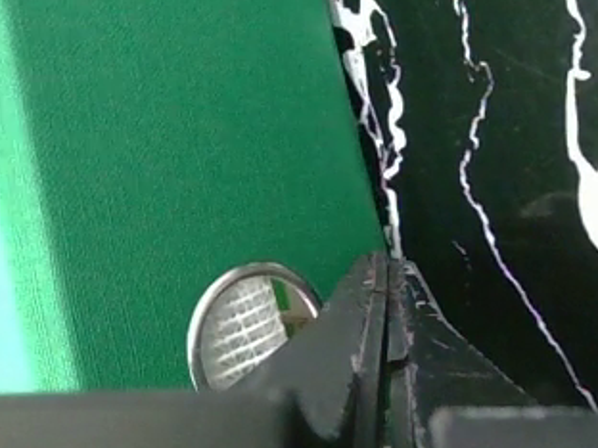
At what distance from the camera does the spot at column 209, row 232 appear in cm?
Estimated at 14.1 cm.
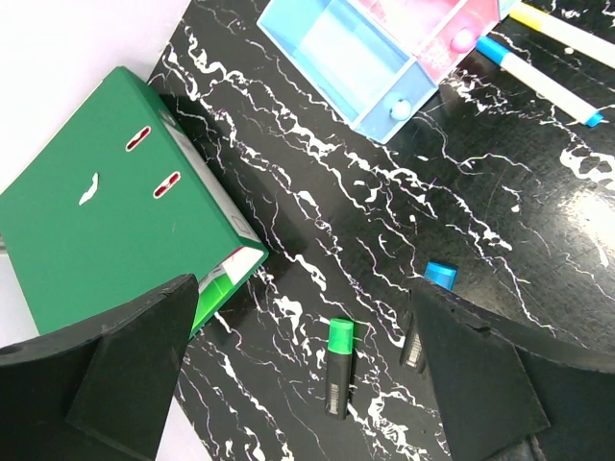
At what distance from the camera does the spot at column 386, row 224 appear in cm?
Estimated at 38.3 cm.
